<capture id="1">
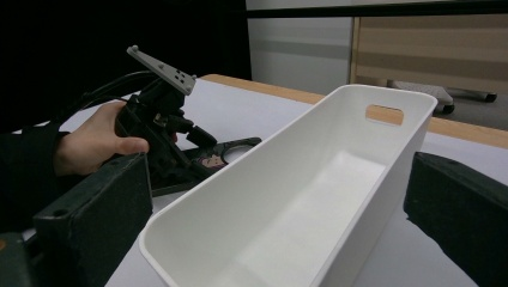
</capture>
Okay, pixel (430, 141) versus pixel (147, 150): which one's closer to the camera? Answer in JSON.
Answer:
{"estimate": "pixel (147, 150)"}
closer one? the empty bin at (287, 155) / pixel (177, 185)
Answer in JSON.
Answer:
{"estimate": "empty bin at (287, 155)"}
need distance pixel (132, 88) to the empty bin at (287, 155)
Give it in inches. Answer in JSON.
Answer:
{"estimate_in": 46.1}
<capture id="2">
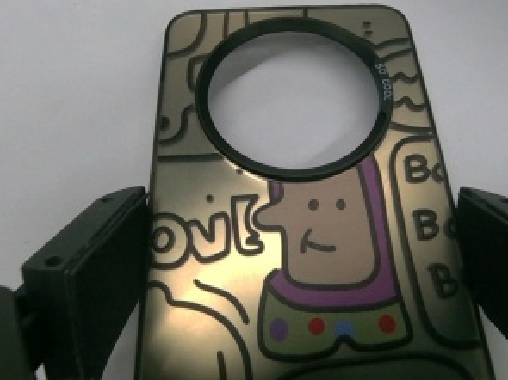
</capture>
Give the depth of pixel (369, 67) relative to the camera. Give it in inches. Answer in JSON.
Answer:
{"estimate_in": 4.0}
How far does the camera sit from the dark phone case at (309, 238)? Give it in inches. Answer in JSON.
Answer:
{"estimate_in": 3.3}
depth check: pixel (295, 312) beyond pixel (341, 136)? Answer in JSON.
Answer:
{"estimate": false}
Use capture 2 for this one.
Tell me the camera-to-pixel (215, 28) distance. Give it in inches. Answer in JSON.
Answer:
{"estimate_in": 4.1}
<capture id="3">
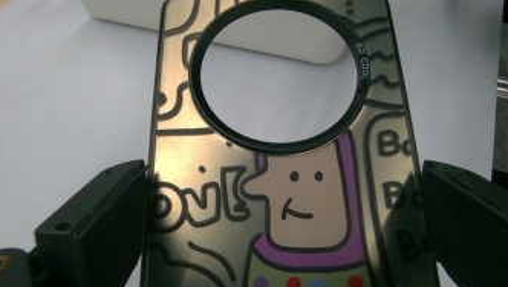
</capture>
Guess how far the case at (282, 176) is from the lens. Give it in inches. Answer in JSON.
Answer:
{"estimate_in": 3.4}
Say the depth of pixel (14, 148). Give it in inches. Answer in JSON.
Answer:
{"estimate_in": 9.9}
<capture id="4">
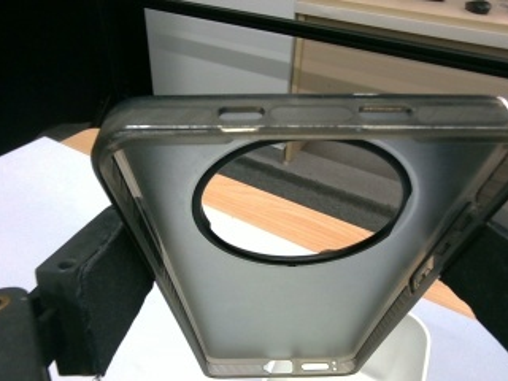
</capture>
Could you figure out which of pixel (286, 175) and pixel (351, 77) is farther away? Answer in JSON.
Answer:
{"estimate": "pixel (286, 175)"}
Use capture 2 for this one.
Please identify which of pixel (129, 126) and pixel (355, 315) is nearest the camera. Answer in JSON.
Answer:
{"estimate": "pixel (355, 315)"}
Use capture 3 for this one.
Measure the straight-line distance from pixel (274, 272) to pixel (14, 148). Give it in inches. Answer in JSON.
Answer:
{"estimate_in": 10.2}
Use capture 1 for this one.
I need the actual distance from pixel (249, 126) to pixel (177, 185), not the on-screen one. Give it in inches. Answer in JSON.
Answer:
{"estimate_in": 7.0}
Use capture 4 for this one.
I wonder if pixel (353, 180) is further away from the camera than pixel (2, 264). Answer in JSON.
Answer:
{"estimate": true}
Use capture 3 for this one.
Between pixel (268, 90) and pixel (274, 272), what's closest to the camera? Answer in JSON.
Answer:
{"estimate": "pixel (274, 272)"}
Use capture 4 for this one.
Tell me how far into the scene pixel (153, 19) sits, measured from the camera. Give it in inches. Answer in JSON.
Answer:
{"estimate_in": 63.4}
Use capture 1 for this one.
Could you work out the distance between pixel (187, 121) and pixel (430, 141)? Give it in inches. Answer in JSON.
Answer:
{"estimate_in": 13.2}
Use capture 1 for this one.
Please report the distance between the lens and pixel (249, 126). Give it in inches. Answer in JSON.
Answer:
{"estimate_in": 17.7}
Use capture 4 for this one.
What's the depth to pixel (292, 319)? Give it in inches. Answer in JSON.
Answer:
{"estimate_in": 4.4}
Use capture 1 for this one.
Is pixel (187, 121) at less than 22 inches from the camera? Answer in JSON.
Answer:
{"estimate": true}
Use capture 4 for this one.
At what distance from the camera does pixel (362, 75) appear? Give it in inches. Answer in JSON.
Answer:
{"estimate_in": 52.5}
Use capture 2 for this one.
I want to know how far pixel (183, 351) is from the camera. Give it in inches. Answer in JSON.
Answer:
{"estimate_in": 3.1}
